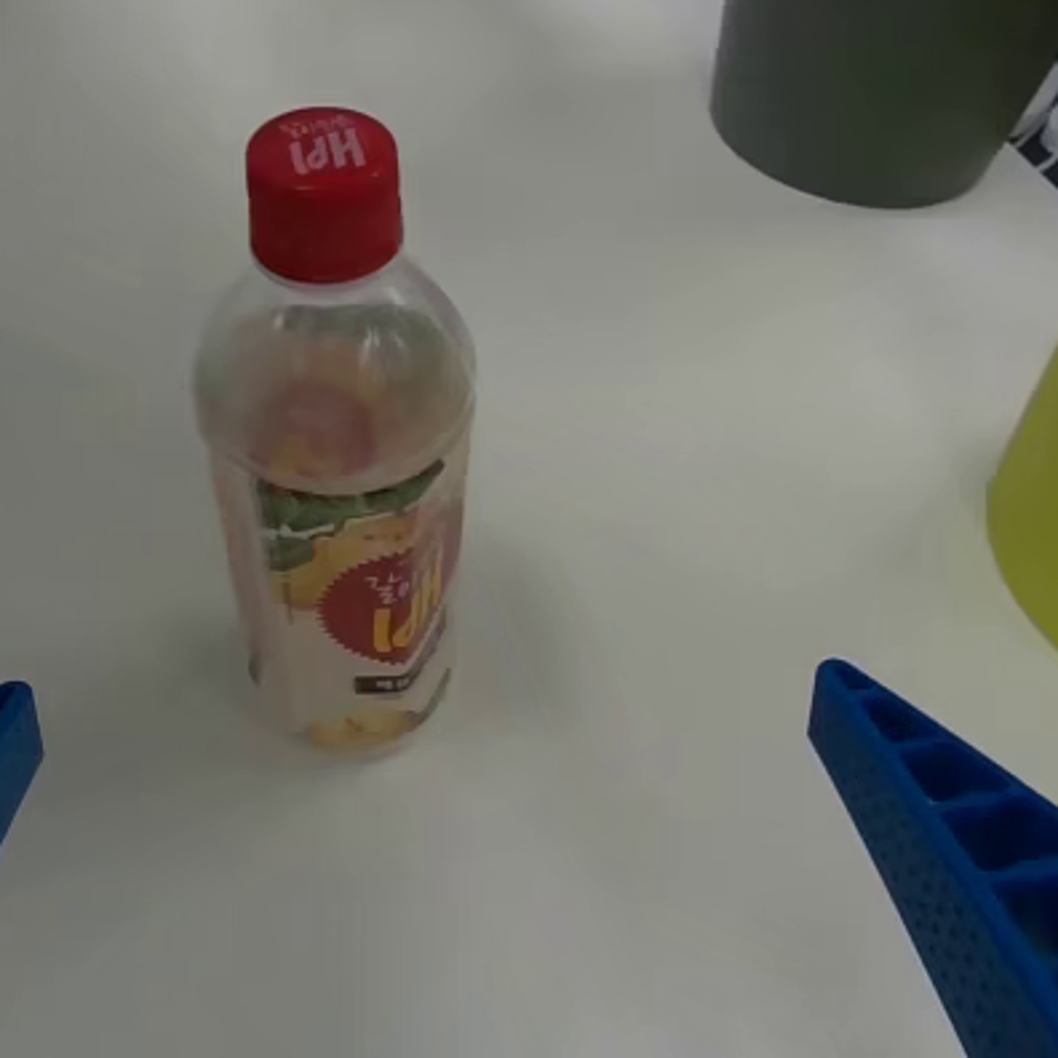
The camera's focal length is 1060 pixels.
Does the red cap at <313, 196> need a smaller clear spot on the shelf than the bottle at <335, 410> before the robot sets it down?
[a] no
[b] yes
b
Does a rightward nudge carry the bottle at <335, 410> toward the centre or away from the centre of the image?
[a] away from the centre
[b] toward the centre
b
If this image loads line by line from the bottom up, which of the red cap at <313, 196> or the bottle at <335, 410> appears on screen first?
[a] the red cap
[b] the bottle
b
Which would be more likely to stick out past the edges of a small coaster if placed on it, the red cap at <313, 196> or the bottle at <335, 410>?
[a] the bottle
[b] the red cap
a
